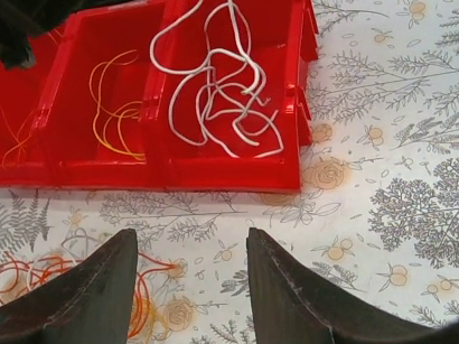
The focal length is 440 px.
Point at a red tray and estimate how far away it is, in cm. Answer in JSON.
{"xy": [46, 103], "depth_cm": 42.3}
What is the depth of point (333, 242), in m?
0.343
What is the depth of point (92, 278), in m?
0.098
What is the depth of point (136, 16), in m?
0.430
